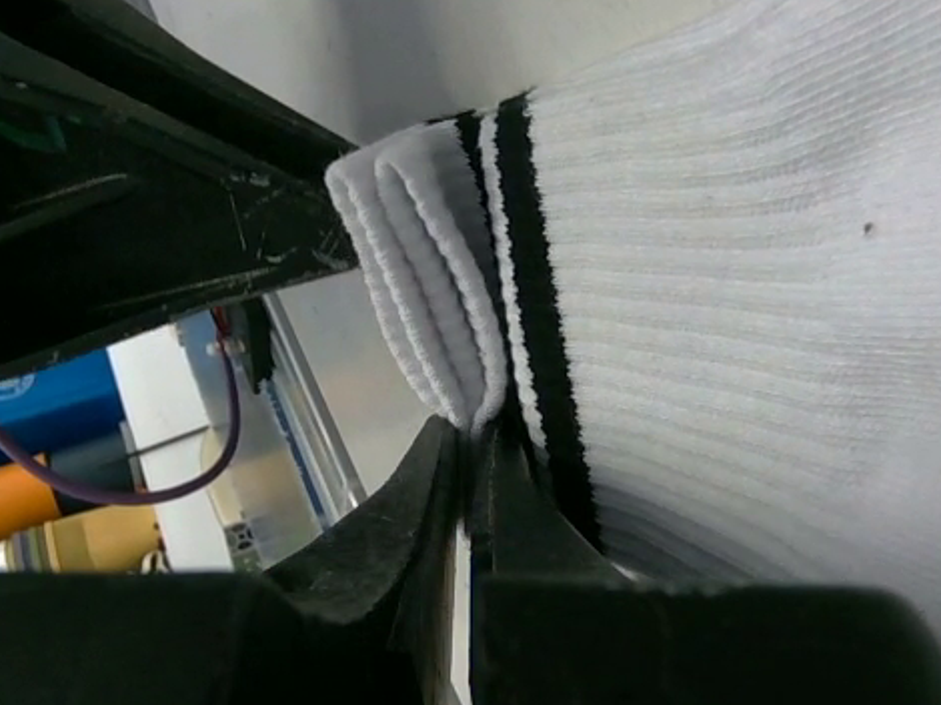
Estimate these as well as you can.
the white sock near (x=809, y=237) distance from fingertips - 8.3 cm.
